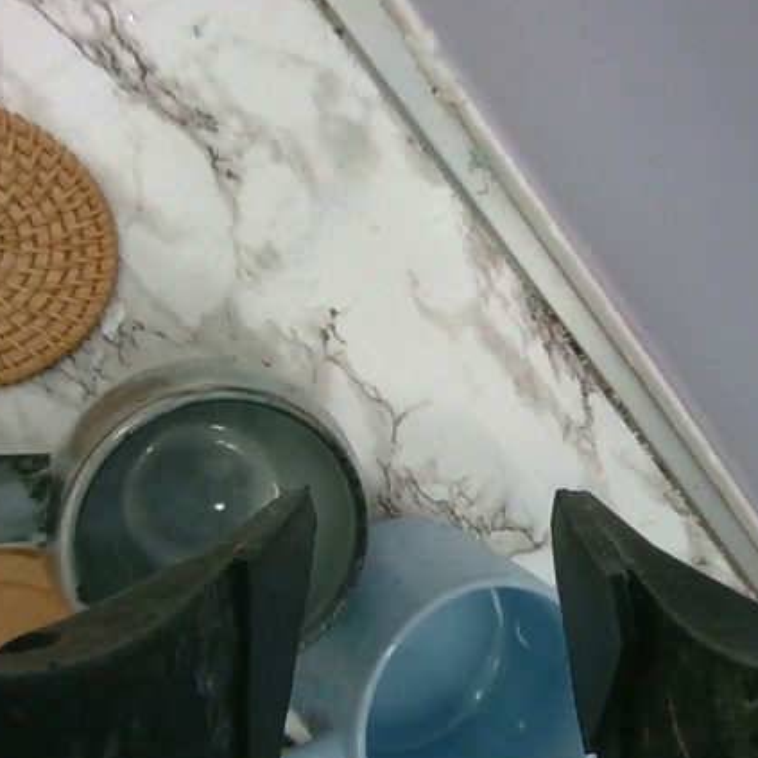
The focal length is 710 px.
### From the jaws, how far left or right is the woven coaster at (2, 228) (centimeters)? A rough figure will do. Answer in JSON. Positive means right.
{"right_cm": -15}

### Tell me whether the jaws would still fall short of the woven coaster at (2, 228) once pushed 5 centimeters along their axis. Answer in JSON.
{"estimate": true}

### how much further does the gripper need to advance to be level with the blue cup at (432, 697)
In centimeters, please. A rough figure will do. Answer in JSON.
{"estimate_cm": 2}

